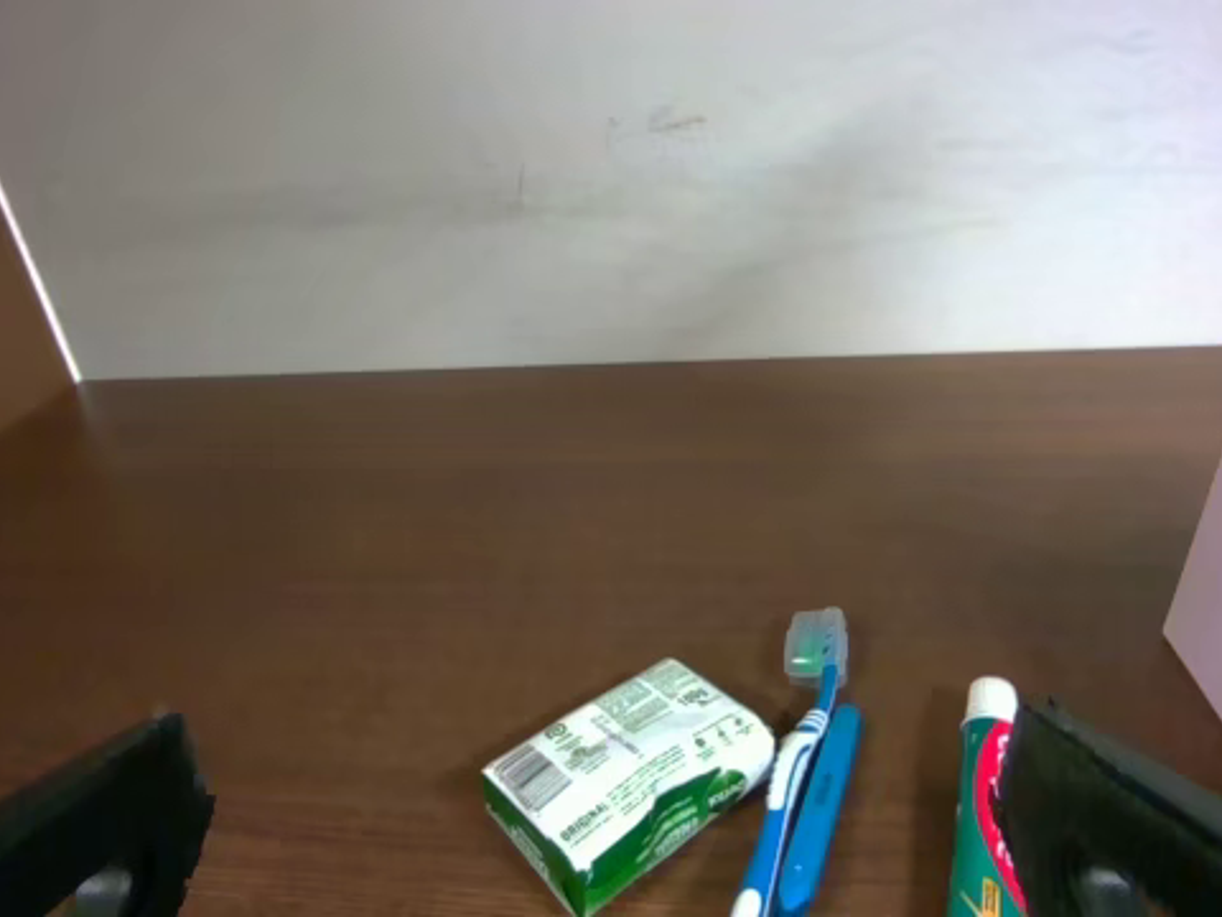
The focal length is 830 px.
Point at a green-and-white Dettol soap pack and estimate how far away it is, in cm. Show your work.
Pixel: (614, 785)
Opposite edges: (524, 852), (725, 696)
Size in the image = sqrt((725 - 524)**2 + (852 - 696)**2) = 254 px
Real size ~ 8.4 cm
Distance = focal length * real size / size in the image = 830 * 8.4 / 254 = 27.4 cm
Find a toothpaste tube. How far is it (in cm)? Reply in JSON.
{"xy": [981, 874], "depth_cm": 23.9}
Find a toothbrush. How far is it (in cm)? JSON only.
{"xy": [818, 635], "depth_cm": 33.3}
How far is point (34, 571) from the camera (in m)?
0.46
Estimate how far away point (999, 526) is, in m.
0.41
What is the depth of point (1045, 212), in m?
0.55
